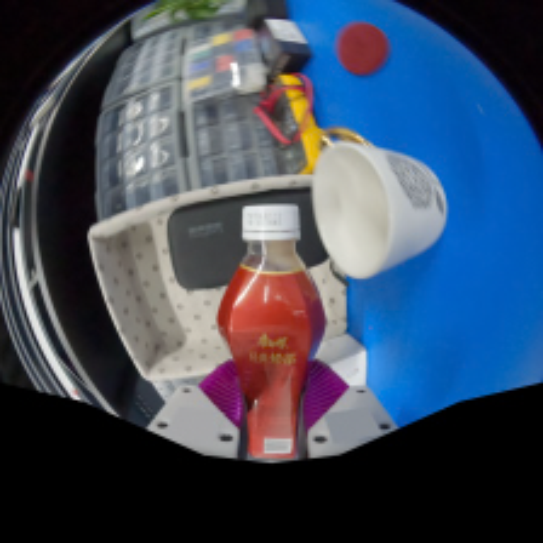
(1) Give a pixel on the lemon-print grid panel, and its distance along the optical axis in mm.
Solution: Lemon-print grid panel not found.
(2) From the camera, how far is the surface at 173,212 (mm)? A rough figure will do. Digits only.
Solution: 234
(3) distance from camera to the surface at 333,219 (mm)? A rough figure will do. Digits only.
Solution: 155
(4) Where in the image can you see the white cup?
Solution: 379,209
